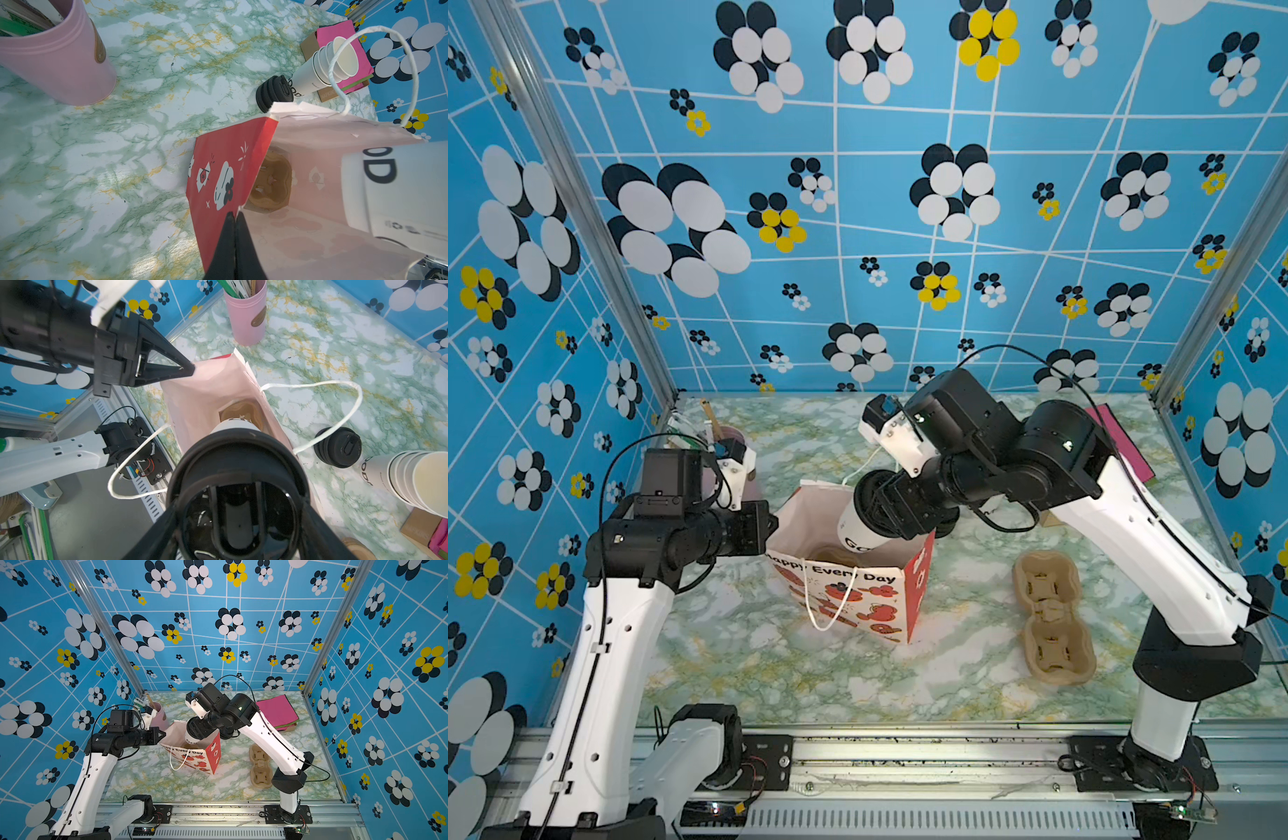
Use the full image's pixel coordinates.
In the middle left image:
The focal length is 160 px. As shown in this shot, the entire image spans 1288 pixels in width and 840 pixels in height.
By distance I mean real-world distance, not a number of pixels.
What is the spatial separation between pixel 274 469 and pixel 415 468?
0.302 m

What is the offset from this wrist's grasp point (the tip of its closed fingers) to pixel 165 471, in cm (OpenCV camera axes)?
(-20.5, 10.3, 35.8)

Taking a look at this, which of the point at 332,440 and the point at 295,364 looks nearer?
the point at 332,440

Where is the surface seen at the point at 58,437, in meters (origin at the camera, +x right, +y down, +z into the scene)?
(-0.612, 0.069, 0.537)

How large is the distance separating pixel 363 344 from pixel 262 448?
534mm

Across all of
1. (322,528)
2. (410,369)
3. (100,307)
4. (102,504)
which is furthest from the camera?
(102,504)

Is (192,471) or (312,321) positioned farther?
(312,321)

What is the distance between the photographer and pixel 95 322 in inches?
5.48

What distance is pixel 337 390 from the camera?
43.1cm

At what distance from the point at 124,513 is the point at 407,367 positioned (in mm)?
867

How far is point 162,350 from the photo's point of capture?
0.180m

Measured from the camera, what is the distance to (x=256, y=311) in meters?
0.385

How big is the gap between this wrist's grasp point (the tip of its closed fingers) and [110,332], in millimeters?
166

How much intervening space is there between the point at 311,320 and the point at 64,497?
3.029 ft

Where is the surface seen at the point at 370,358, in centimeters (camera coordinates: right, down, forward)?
(37.0, -15.0, 43.3)

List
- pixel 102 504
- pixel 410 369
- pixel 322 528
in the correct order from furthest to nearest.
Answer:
pixel 102 504
pixel 410 369
pixel 322 528

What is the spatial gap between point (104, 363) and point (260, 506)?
16.9 centimetres

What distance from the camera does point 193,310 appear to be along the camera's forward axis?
0.603 m

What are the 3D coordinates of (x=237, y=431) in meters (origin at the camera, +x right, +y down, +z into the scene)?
(0.001, 0.009, 0.090)

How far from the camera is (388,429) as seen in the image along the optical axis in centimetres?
39.3

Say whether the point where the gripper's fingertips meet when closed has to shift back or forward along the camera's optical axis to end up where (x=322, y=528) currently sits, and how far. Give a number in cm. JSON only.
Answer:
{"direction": "back", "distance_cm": 2.6}

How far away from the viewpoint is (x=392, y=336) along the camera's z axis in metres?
0.436

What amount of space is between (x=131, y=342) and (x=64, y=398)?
2.074 feet

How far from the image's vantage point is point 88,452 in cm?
30.4

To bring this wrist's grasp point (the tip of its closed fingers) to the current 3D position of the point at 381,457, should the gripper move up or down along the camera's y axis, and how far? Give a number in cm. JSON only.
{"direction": "down", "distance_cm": 3.2}

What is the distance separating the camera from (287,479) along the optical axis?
0.079 metres
